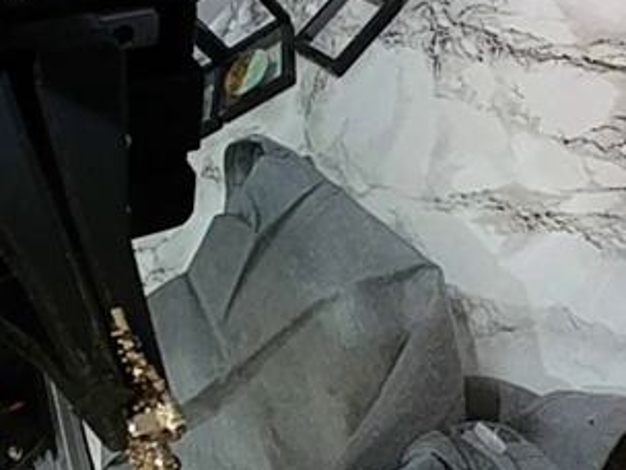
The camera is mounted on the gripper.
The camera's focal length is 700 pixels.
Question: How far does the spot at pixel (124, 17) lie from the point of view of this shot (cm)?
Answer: 15.8 centimetres

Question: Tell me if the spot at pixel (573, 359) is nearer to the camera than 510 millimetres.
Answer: yes

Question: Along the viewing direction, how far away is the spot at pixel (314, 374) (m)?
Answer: 0.309 metres

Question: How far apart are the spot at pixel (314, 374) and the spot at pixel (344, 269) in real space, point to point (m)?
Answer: 0.049 metres

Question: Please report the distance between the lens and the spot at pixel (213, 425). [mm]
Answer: 341 millimetres

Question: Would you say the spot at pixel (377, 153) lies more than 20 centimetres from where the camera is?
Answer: yes

